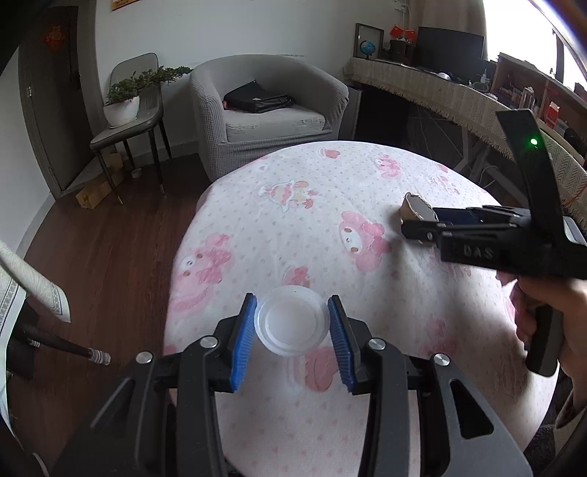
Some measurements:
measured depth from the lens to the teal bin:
no teal bin in view
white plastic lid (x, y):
292,327
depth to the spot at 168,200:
1067 mm
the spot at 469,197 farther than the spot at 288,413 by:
170 mm
